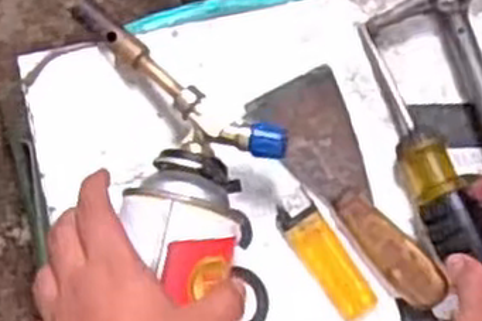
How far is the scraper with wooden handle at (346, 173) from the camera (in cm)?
56.9
